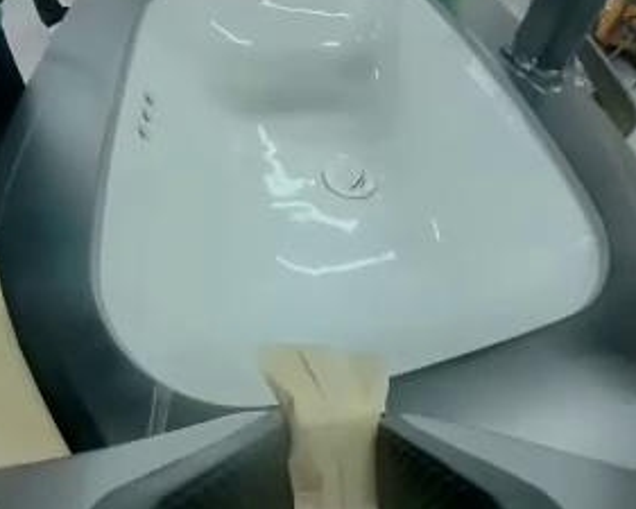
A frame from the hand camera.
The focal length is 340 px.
<question>Which one's further back, the point at (179, 401) or the point at (616, 261)?</question>
<answer>It would be the point at (616, 261).</answer>
<question>Camera-to-point at (44, 87) range?</question>
<answer>The camera is 21.9 centimetres from the point at (44, 87).</answer>
<question>Which one is less deep in the scene, the point at (494, 428) or the point at (444, 5)?</question>
<answer>Closer: the point at (494, 428)</answer>
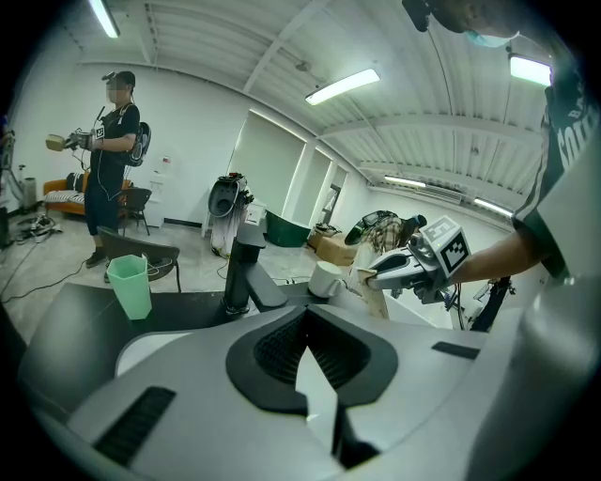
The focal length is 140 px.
<question>Which one's further back, the point at (423, 150) or the point at (411, 129)?</question>
<answer>It would be the point at (423, 150).</answer>
<question>Camera-to-point at (254, 175) range?</question>
<answer>The camera is 280.4 centimetres from the point at (254, 175).</answer>
<question>Which one is less deep in the scene, the point at (255, 313) or the point at (366, 159)?</question>
<answer>Closer: the point at (255, 313)</answer>
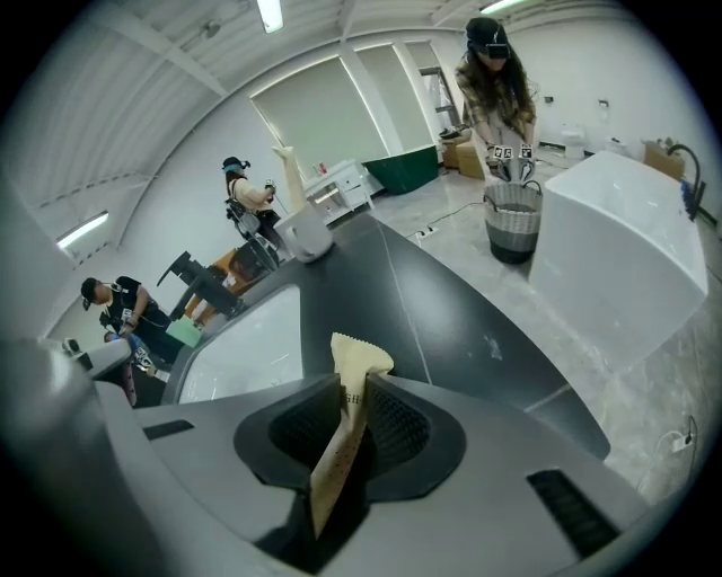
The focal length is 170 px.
<question>Which one's further back, the white cup seen at (305, 237) or the point at (263, 156)?</question>
<answer>It would be the point at (263, 156).</answer>
<question>Camera-to-point at (304, 176) range?</question>
<answer>The camera is 244.7 centimetres from the point at (304, 176).</answer>
<question>Which one is less deep in the scene, the point at (392, 145) or the point at (364, 333)?</question>
<answer>Closer: the point at (364, 333)</answer>
